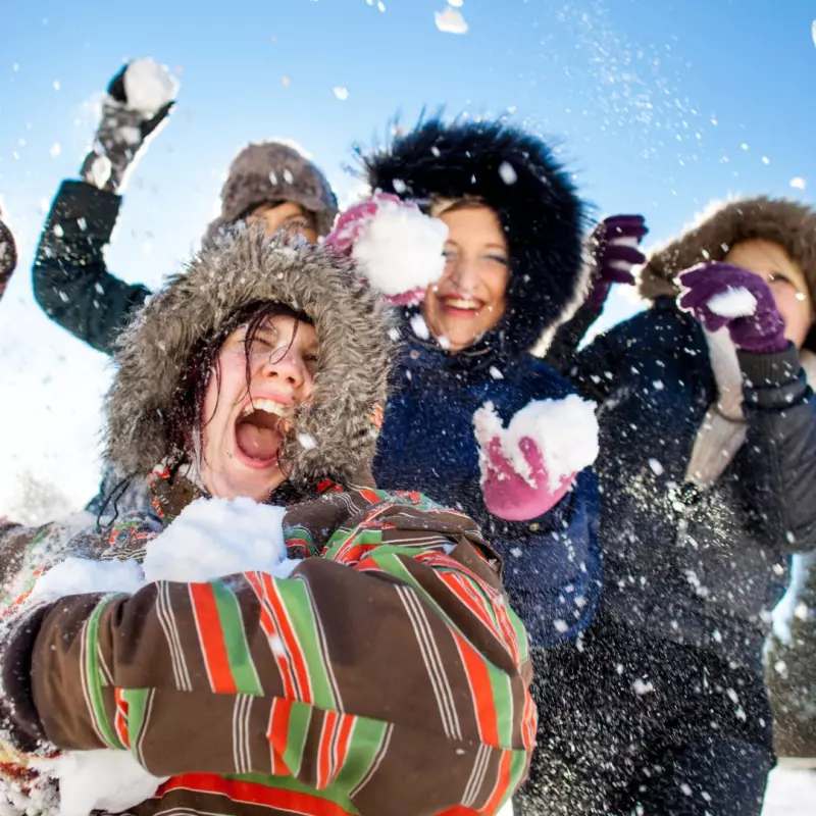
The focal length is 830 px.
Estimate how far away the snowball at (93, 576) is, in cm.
56.8
